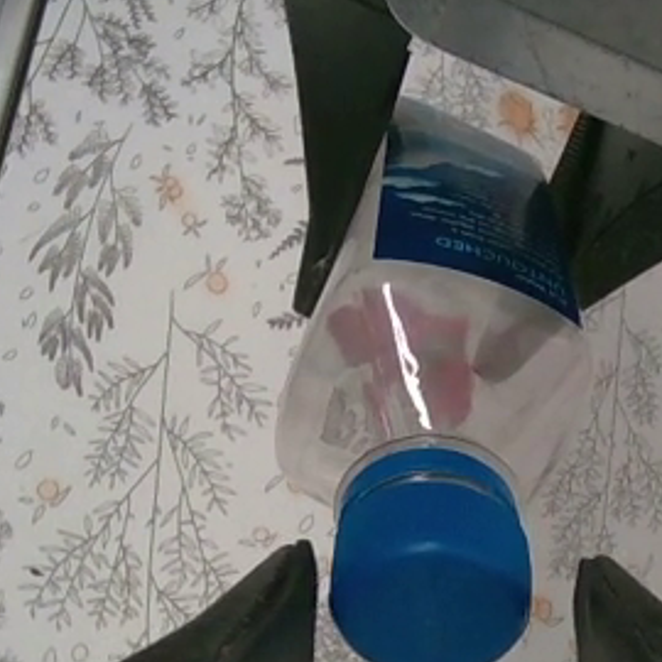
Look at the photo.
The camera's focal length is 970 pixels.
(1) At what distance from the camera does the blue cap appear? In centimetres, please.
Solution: 13.8 centimeters
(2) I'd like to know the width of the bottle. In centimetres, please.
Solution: 5.0 centimeters
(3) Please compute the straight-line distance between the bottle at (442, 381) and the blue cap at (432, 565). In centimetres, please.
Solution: 3.7 centimeters
